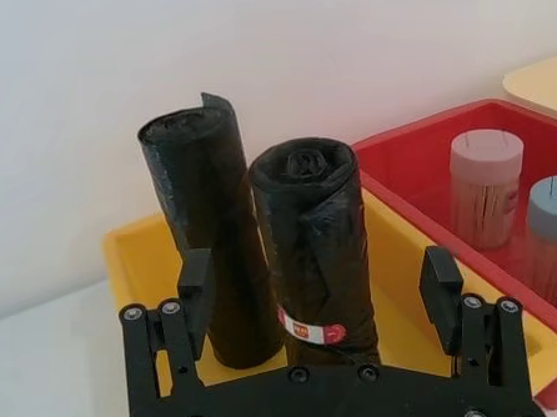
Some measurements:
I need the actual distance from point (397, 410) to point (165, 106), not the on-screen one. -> The estimated distance from point (165, 106) to point (397, 410) is 34.6 cm.
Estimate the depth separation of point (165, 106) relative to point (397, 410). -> From the camera, point (165, 106) is more distant than point (397, 410) by 30.2 cm.
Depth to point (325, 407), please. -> Point (325, 407) lies at roughly 10.3 cm from the camera.
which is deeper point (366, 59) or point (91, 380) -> In this photo, of point (366, 59) and point (91, 380), the more distant one is point (366, 59).
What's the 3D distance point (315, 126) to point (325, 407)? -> In the real scene, point (315, 126) and point (325, 407) are separated by 37.6 cm, point to point.
